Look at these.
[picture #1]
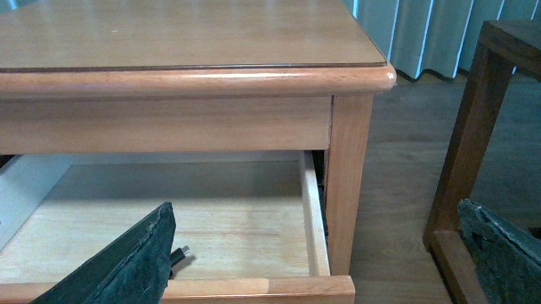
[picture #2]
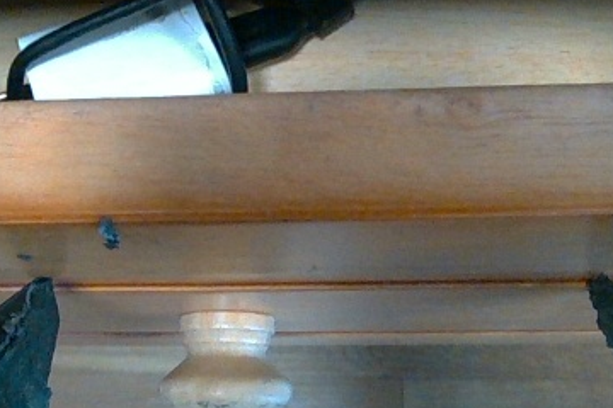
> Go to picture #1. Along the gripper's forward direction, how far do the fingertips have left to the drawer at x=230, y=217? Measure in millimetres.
244 millimetres or so.
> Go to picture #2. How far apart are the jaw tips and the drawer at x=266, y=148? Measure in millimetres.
30 millimetres away.
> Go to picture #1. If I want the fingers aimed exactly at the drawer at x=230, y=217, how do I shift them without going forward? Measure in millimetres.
Correction is 74 millimetres left and 235 millimetres down.
